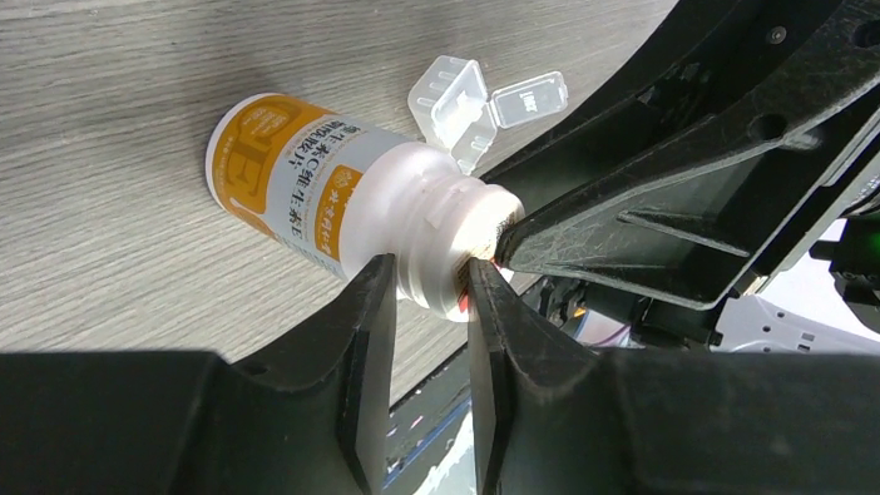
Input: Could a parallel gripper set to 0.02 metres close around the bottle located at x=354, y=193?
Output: No
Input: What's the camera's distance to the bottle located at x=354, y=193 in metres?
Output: 0.153 metres
